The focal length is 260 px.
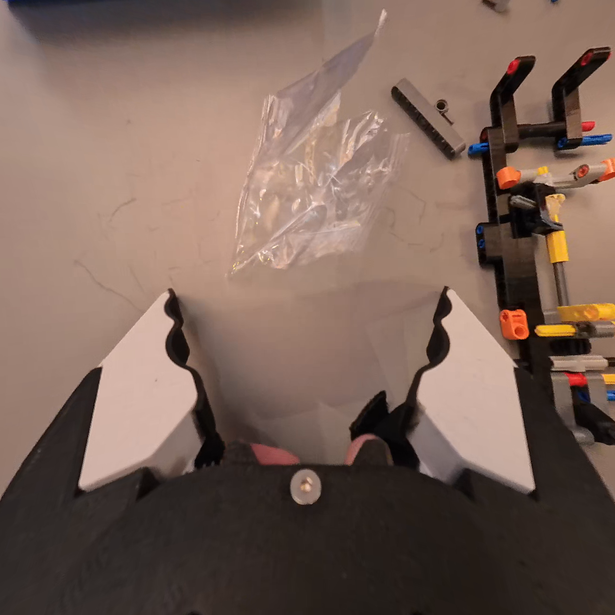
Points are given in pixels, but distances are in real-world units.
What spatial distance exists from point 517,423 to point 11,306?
0.767 ft

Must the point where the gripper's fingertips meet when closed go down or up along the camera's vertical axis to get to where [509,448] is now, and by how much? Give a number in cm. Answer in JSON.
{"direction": "down", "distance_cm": 4.8}

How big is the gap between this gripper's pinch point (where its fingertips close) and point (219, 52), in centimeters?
15.4

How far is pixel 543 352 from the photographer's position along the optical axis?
12.8 cm

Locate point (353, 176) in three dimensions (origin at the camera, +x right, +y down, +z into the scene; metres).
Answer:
(0.027, -0.076, 0.150)

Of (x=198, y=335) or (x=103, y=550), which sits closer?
(x=103, y=550)

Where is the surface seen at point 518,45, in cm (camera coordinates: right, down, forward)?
(12.9, -16.0, 15.8)

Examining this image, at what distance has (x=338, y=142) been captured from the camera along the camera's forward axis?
0.501 feet

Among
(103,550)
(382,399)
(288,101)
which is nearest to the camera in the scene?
(103,550)

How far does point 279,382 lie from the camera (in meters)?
0.138

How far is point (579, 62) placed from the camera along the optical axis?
132 millimetres

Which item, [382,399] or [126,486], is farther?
[382,399]

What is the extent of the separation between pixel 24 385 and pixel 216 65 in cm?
21.5

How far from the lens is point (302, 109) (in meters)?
0.155

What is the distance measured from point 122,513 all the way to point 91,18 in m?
0.271

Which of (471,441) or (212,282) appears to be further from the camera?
(212,282)

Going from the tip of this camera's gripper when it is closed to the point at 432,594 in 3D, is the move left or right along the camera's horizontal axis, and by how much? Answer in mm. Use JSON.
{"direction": "right", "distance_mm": 18}

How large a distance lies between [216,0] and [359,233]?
17.8 centimetres

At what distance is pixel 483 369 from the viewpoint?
0.259ft

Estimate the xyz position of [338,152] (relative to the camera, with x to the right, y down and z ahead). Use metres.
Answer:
(0.018, -0.091, 0.152)

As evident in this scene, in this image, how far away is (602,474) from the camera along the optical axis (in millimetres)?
129

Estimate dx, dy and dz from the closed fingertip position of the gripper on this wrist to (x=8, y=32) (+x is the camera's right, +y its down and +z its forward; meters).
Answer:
(-0.189, -0.159, 0.012)

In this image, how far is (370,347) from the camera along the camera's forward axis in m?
0.139

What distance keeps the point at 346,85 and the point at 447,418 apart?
0.187m

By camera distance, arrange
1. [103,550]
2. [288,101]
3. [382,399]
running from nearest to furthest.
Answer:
[103,550], [382,399], [288,101]

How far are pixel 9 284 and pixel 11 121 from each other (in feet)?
0.333

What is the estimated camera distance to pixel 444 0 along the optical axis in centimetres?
16.2
